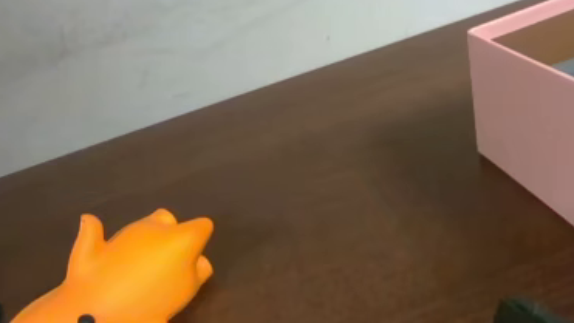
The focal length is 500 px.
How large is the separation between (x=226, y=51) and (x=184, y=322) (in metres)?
0.360

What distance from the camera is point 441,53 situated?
0.575 metres

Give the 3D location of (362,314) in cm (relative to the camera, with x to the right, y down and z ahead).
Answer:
(4.5, 9.2, 30.6)

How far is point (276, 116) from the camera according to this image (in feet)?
1.819

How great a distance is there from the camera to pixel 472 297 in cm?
29.6

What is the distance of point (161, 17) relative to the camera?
57.0 centimetres

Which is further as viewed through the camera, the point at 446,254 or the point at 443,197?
the point at 443,197

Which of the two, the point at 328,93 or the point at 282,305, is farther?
the point at 328,93

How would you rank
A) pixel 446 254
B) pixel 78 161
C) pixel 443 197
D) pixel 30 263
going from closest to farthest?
pixel 446 254 < pixel 443 197 < pixel 30 263 < pixel 78 161

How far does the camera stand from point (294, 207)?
409mm

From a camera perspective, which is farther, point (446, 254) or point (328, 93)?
point (328, 93)

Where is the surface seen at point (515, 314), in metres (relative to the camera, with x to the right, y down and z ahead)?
(0.040, 0.027, 0.091)

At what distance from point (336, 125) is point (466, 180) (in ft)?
0.506

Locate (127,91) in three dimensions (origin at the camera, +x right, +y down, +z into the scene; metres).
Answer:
(-0.196, -0.086, 0.605)

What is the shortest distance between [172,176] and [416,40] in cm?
34.1

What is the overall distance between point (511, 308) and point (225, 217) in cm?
34.6

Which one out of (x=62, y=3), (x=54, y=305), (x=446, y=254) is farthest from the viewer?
(x=62, y=3)

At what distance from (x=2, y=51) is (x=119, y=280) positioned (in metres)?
0.393

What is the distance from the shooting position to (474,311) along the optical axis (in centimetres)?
28.8

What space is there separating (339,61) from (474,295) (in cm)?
39.6

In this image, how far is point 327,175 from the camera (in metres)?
0.435

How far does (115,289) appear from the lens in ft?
0.979

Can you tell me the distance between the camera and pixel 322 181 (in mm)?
431
